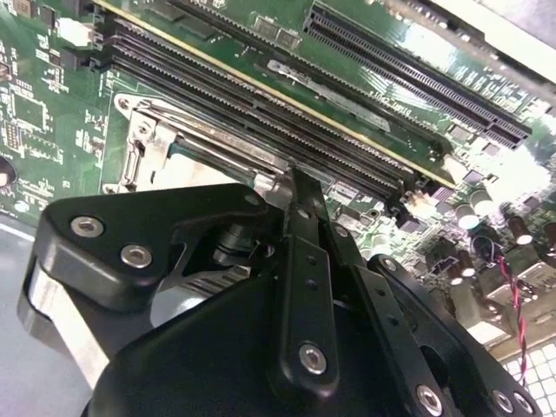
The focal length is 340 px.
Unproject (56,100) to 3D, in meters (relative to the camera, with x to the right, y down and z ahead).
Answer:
(-0.104, -0.050, 0.160)

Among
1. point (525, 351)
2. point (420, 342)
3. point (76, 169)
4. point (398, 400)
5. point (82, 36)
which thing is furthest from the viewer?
point (76, 169)

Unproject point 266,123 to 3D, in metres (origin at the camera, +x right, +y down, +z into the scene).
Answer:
(-0.004, -0.036, 0.148)

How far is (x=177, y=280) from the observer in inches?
3.82

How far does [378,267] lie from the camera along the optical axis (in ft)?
0.375

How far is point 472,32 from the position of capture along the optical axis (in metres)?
0.057

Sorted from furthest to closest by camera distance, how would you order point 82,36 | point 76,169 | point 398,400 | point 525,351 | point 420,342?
point 76,169 → point 525,351 → point 82,36 → point 420,342 → point 398,400

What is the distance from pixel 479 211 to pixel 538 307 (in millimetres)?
57

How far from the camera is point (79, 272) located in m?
0.066

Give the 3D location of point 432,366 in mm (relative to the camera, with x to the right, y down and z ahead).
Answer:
(43, 44, 94)

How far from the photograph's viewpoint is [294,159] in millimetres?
156

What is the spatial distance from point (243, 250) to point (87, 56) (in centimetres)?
9.5

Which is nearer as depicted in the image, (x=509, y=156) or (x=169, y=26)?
(x=169, y=26)

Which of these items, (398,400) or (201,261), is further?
(201,261)

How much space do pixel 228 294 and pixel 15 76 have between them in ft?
0.513

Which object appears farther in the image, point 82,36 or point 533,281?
point 533,281

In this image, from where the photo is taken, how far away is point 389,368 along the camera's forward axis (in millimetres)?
70

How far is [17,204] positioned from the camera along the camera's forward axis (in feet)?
0.693

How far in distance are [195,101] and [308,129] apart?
1.96 inches

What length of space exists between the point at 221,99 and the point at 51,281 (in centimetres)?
9.9

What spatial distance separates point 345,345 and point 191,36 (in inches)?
3.90

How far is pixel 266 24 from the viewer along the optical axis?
0.125m

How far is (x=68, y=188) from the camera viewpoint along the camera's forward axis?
196 millimetres
